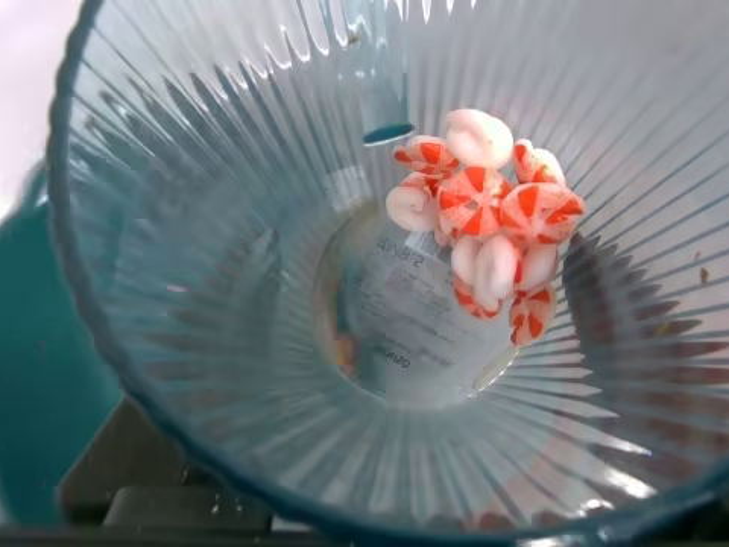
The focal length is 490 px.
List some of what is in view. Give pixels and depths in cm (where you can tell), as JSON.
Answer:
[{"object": "teal tub", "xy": [6, 379], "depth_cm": 27.9}, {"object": "solid", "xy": [485, 213]}]

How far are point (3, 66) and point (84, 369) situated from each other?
0.588ft

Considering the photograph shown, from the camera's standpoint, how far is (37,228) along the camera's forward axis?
10.98 inches

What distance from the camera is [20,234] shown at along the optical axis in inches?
10.87

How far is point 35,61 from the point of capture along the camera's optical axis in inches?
10.53

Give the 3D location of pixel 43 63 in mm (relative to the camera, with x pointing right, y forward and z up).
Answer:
(-175, 269, 115)

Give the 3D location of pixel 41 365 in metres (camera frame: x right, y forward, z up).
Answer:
(-0.193, 0.296, -0.055)

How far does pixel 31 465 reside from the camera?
0.26m

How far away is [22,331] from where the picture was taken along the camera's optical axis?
0.29 meters

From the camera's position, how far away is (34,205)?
0.906ft

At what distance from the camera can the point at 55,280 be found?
297 mm

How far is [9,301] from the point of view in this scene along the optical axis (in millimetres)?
285
